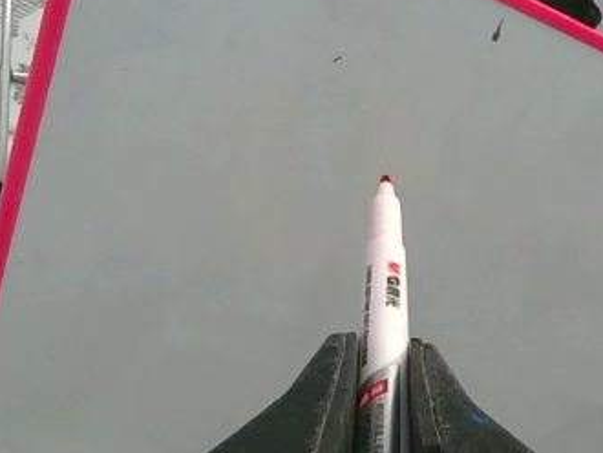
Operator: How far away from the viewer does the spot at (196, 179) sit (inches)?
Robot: 10.0 in
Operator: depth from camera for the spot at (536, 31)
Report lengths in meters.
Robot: 0.264 m
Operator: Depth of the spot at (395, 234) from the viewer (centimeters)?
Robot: 16.9 cm
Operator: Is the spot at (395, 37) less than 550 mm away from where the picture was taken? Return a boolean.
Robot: True
